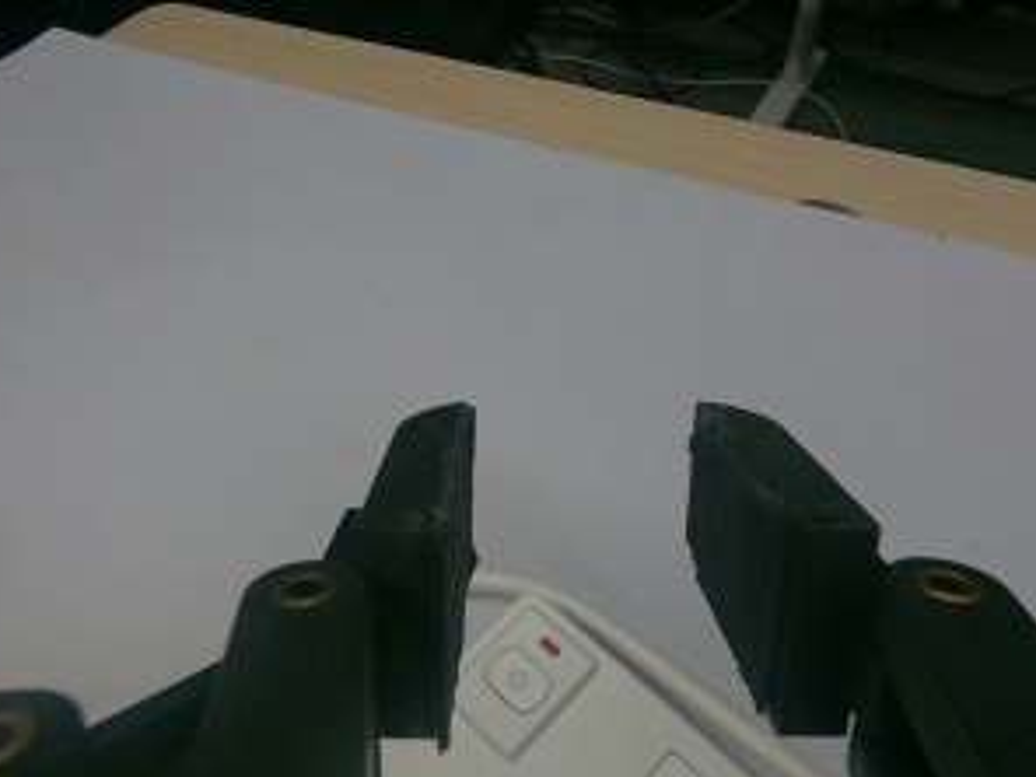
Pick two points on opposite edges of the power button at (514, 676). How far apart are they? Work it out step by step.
Real size ≈ 1.8 cm
Edges: (496, 658), (540, 703)
Size in the image = √((540 - 496)² + (703 - 658)²) = 63 px
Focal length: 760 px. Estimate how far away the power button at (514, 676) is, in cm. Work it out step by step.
Depth = focal length · real size / size in the image = 760 · 1.8 / 63 = 21.7 cm
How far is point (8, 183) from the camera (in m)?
0.432
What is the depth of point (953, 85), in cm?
160.1
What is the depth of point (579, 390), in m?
0.317
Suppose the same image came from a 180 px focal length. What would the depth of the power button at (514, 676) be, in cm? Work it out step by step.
Depth = focal length · real size / size in the image = 180 · 1.8 / 63 = 5.1 cm
